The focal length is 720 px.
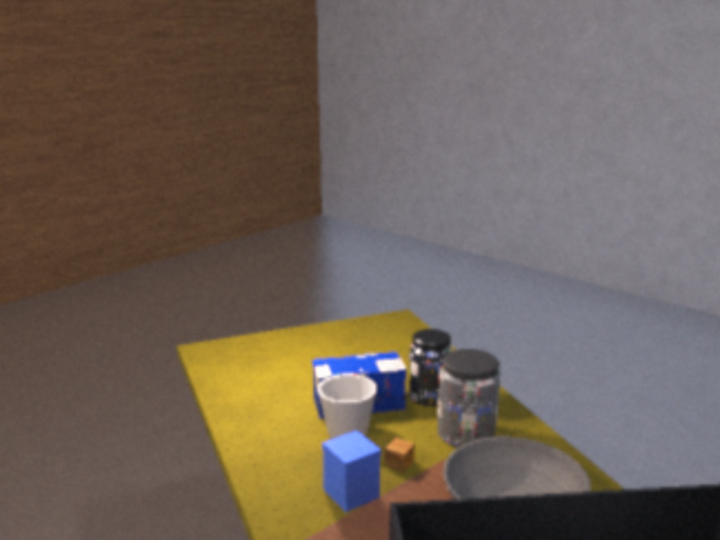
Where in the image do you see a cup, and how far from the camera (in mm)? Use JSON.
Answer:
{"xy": [347, 412], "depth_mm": 1034}

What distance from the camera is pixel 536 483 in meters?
0.949

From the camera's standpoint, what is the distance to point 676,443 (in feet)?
6.977

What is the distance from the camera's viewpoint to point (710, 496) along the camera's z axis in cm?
76.8

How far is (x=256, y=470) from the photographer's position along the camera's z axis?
0.995 m

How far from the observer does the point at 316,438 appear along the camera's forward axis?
1072 millimetres

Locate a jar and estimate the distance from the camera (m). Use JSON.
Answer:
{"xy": [467, 396], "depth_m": 1.011}

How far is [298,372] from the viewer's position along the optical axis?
1.280m
